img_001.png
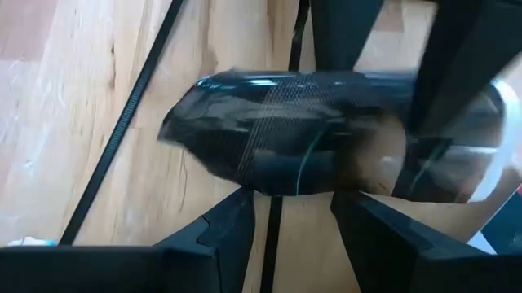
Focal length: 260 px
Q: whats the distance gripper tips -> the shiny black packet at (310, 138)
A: 2.6 cm
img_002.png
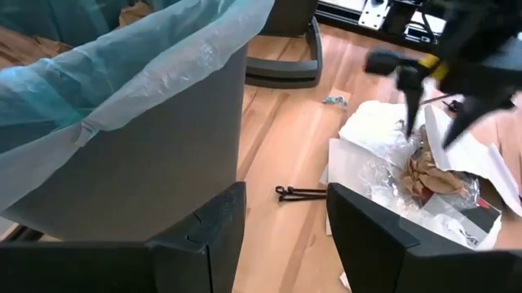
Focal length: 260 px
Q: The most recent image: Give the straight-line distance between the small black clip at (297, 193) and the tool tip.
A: 27.1 cm
